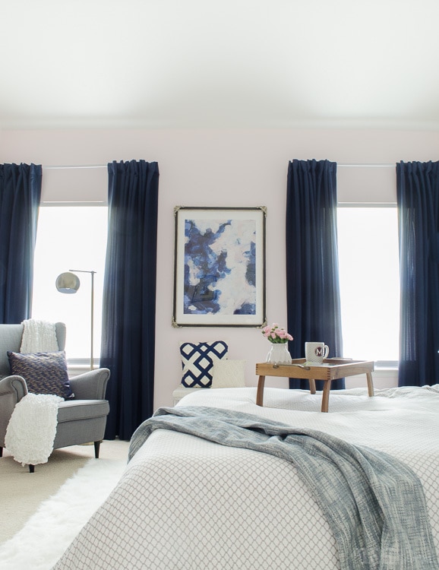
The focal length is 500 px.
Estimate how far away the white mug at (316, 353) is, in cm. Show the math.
Endpoints: (304, 352), (329, 352)
Real size ~ 13.8 cm
Size in pixels = 329 - 304 = 25 px
Depth = focal length * real size / size in pixels = 500 * 13.8 / 25 = 276.0 cm
